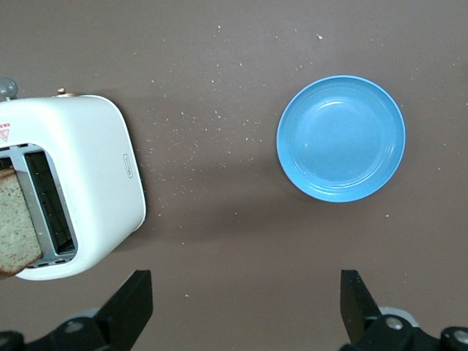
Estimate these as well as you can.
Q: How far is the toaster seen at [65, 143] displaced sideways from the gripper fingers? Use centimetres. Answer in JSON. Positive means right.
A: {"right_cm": -22.2}
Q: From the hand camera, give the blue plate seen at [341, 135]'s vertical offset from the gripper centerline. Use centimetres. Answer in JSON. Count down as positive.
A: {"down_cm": -6.4}
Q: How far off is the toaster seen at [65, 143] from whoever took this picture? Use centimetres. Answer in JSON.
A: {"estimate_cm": 36.5}
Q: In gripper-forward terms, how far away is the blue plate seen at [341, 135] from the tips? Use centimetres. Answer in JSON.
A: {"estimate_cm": 35.3}
